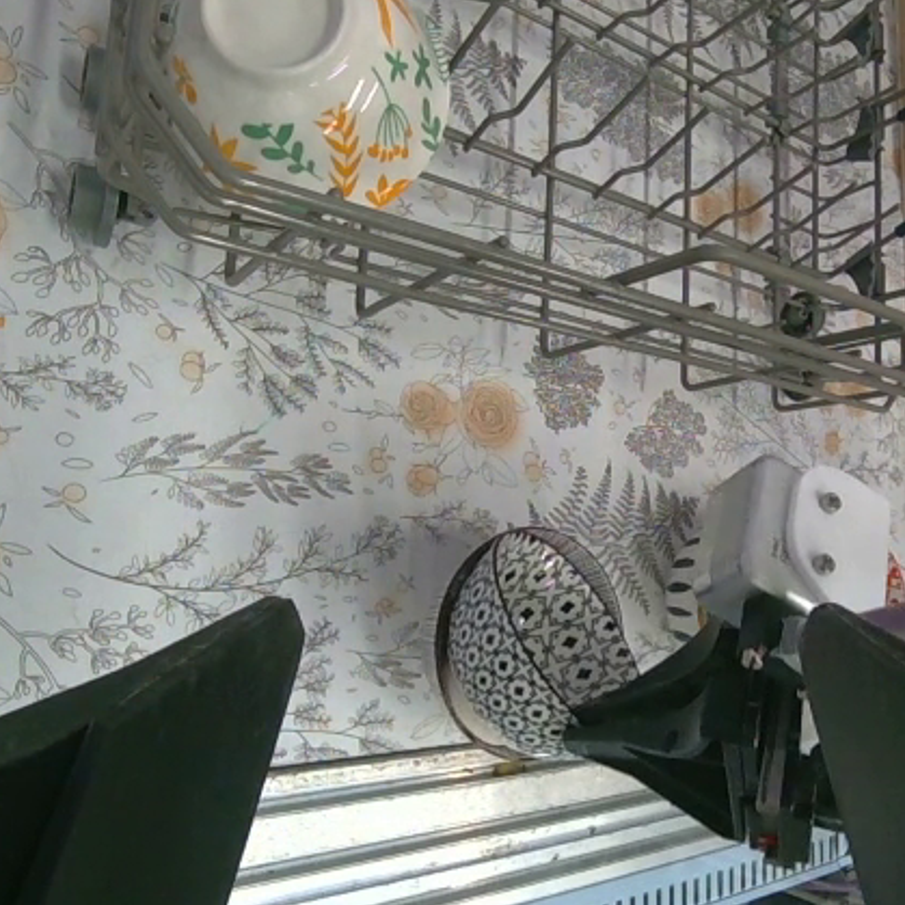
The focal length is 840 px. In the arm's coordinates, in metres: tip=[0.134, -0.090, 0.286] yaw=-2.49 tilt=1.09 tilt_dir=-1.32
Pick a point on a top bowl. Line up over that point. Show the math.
Top bowl: pixel (312, 74)
Spot straight below the gripper: (175, 566)
Gap right in the picture: about 0.014 m
Gap up in the picture: about 0.180 m
Picture right, in the arm's axes = (cos(yaw), sin(yaw)) = (cos(-2.49), sin(-2.49)) = (-0.795, -0.606)
Picture up, in the arm's axes = (-sin(yaw), cos(yaw)) = (0.606, -0.795)
Move = gap right * picture right + gap up * picture up = 0.014 * (-0.795, -0.606) + 0.180 * (0.606, -0.795) = (0.098, -0.152) m
Target = tip + move = (0.134, -0.090) + (0.098, -0.152) = (0.232, -0.242) m
Length of the move = sqrt(0.098^2 + (-0.152)^2) = 0.181 m
Lined up to begin with (within 0.02 m)? 0.181 >= 0.02, so no
